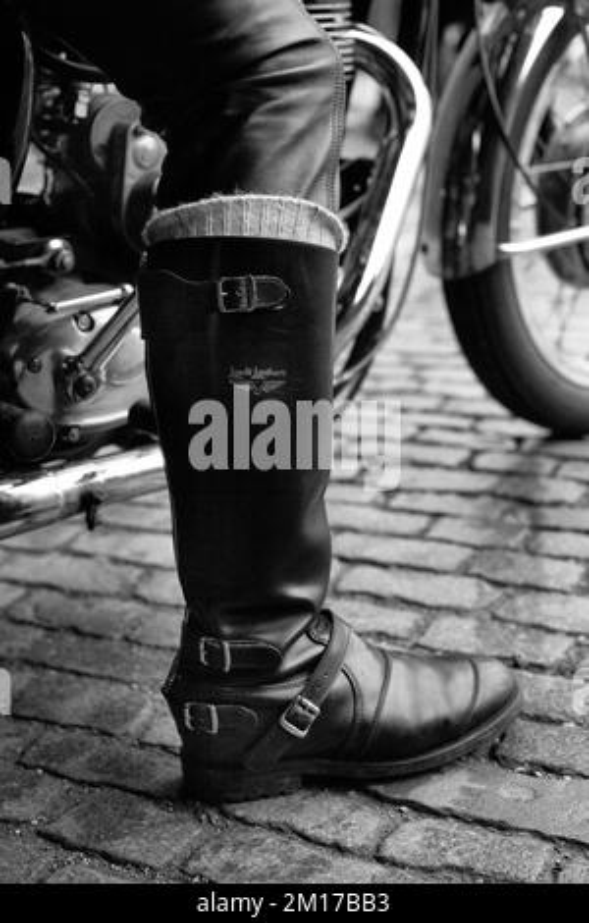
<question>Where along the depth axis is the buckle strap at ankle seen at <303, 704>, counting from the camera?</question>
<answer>Approximately 1.57 meters.</answer>
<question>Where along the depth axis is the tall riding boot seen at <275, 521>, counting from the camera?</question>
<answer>Approximately 1.53 meters.</answer>
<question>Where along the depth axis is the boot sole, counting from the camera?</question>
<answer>Approximately 1.61 meters.</answer>
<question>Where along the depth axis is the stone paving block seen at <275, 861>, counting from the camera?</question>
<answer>Approximately 1.51 meters.</answer>
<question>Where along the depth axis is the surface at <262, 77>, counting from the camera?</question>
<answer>Approximately 1.47 meters.</answer>
